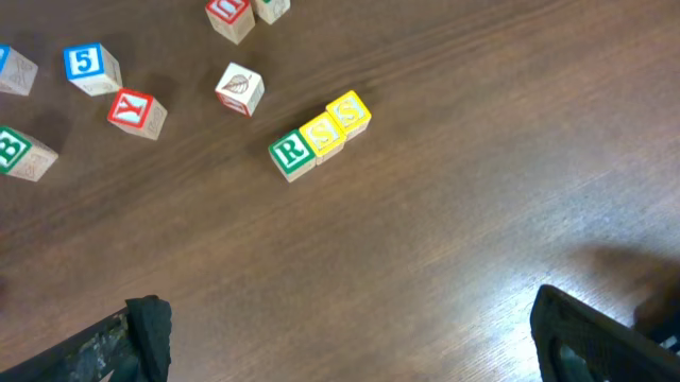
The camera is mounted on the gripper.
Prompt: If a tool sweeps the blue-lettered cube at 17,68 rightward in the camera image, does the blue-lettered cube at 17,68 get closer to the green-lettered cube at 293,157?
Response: Yes

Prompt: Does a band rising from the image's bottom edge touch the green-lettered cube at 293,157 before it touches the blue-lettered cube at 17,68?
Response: Yes

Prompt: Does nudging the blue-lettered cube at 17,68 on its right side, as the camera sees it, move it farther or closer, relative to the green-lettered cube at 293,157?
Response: Farther

